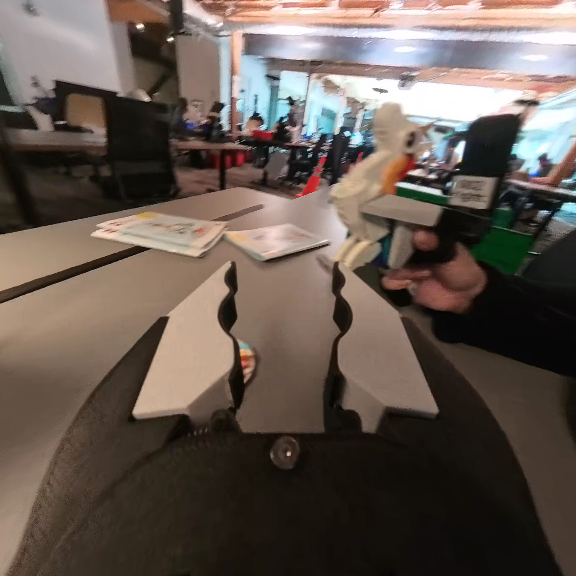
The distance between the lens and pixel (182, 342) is 8.1 centimeters.
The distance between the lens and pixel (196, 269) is 34.0 centimeters.
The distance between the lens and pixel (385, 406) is 6.3 centimeters.
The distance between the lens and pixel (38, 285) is 26.8 centimeters.
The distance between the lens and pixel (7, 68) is 119.6 centimeters.
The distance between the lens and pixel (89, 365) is 19.7 centimeters.
